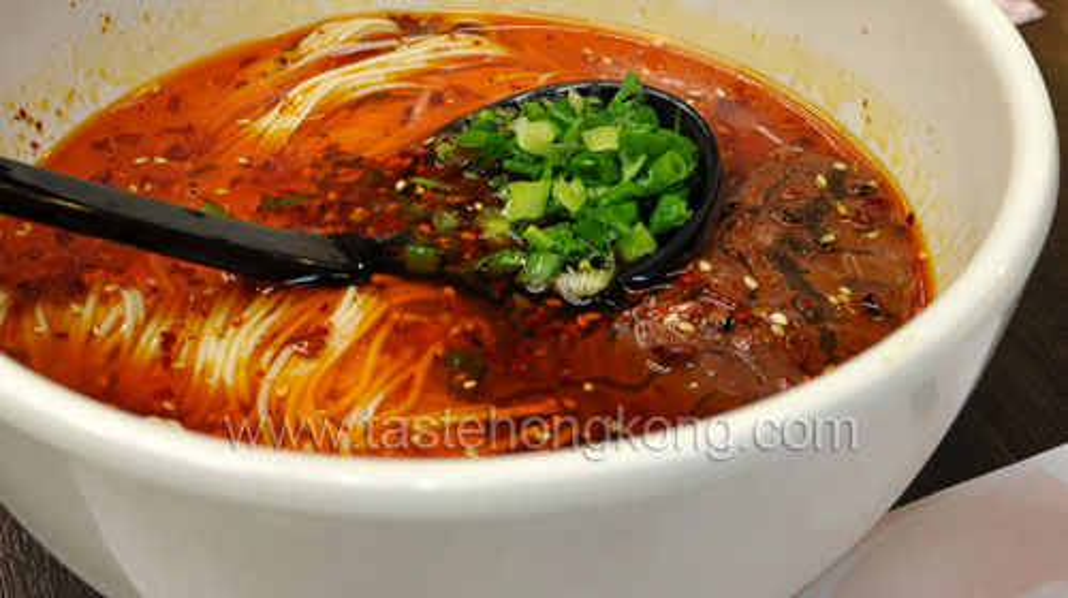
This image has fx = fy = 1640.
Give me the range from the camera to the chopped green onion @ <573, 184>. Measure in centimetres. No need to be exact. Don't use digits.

thirty-six centimetres

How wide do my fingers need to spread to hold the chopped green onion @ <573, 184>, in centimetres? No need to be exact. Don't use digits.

six centimetres

